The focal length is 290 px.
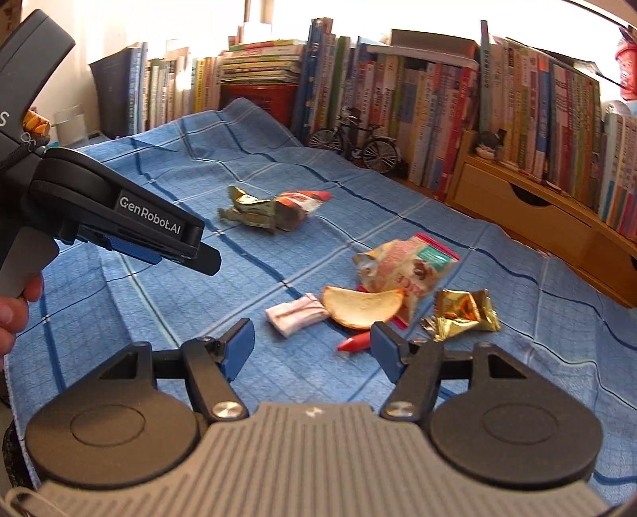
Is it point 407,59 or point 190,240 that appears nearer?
point 190,240

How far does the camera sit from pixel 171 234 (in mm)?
126

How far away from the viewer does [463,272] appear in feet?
0.97

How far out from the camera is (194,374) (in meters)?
0.07

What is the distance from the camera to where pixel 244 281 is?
0.841 feet

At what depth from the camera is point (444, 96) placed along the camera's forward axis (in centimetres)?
41.4

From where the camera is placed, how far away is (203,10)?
625 millimetres

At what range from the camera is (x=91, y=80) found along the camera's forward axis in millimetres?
478

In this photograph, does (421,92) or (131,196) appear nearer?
(131,196)

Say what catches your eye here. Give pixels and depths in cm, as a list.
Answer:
- red scrap (354, 341): 20.8 cm
- small pink-white packet (296, 314): 22.5 cm
- pink snack bag (406, 262): 24.3 cm
- gold foil wrapper (461, 314): 21.6 cm
- small model bicycle (354, 142): 54.7 cm
- blue checked cloth (179, 302): 23.0 cm

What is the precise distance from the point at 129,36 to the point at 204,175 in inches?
21.41

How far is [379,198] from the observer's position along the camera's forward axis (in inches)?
17.09

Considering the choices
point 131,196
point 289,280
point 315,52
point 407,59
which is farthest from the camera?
point 315,52

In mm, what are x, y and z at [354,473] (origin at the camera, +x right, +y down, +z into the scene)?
(7, 36, 39)

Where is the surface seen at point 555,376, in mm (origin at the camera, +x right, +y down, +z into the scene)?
(216, 111, 184)

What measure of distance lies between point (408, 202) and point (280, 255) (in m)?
0.24

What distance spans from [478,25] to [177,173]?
0.57 metres

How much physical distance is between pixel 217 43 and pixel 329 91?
20.03 inches
